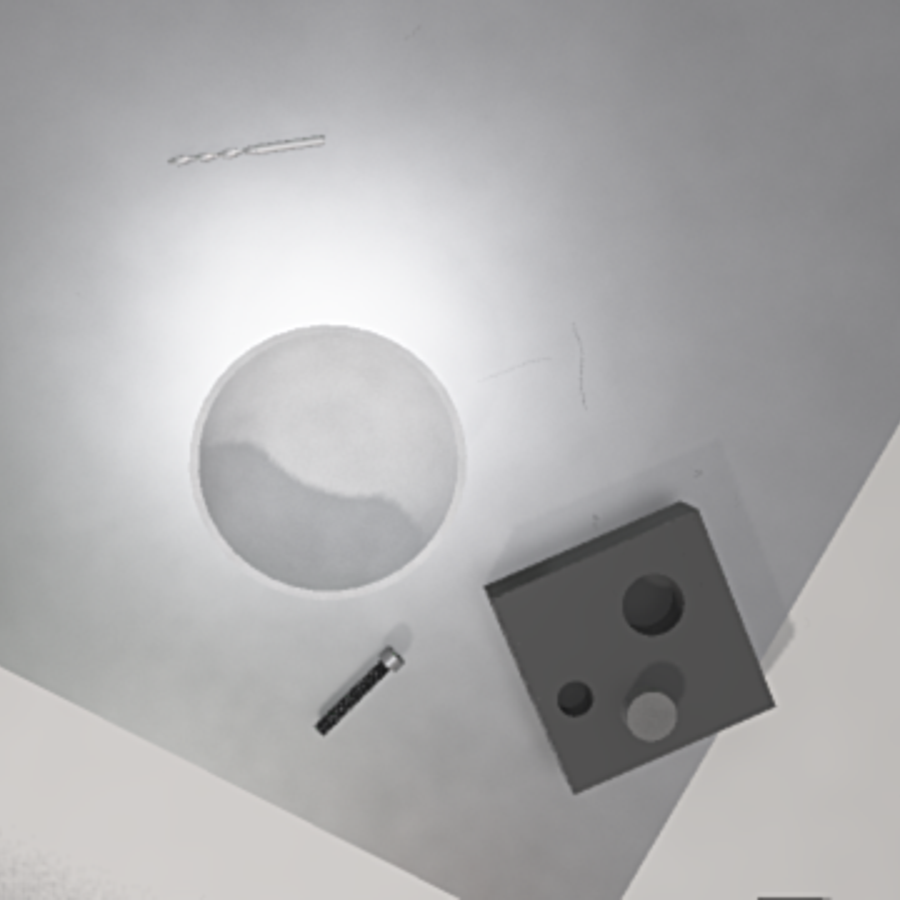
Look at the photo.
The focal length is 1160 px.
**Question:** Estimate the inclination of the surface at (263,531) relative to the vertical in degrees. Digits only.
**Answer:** 40

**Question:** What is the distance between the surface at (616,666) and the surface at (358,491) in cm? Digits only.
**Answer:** 11.2

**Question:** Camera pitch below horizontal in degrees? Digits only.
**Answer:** 81

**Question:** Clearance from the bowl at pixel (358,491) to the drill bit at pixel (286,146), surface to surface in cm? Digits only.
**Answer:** 6.8

